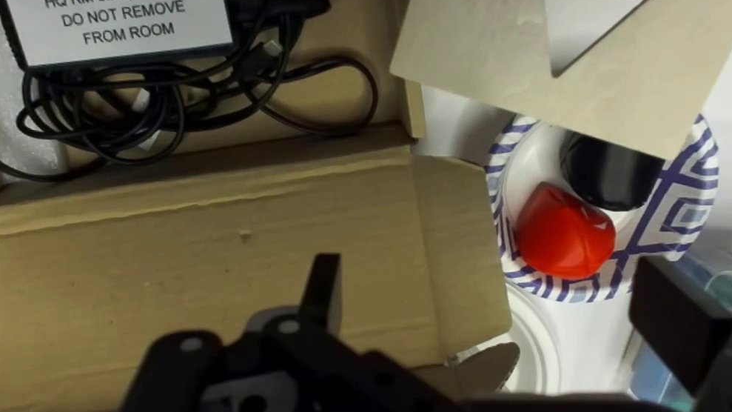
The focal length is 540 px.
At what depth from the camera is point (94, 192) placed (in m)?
0.310

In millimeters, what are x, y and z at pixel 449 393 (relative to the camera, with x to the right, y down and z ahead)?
(41, 91, 261)

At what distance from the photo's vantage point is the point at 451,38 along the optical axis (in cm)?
20.2

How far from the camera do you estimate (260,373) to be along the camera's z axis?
113 millimetres

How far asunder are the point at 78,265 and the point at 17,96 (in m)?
0.104

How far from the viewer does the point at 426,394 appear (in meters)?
0.087

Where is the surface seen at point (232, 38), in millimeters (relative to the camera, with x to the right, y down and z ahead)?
(-66, -83, 272)

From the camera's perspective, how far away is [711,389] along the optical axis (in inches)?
3.43

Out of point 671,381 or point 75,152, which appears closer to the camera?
point 75,152

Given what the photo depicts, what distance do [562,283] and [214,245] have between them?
0.222m

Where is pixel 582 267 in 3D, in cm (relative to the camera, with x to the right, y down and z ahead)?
(13.2, 3.8, 32.7)

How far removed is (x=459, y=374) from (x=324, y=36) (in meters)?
0.203

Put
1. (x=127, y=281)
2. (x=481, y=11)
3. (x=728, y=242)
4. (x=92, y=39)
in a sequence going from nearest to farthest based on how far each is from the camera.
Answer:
(x=481, y=11) → (x=92, y=39) → (x=127, y=281) → (x=728, y=242)

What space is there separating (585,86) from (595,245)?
141mm

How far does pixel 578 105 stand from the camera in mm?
213

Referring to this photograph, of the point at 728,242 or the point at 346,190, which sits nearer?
the point at 346,190

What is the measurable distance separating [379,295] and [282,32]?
0.150 meters

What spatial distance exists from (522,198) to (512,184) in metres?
0.013

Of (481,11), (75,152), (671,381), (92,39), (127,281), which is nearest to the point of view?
(481,11)

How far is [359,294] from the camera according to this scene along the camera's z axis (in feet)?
0.963

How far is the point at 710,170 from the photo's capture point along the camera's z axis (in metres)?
0.322

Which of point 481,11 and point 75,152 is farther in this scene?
point 75,152

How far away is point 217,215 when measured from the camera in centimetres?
30.5
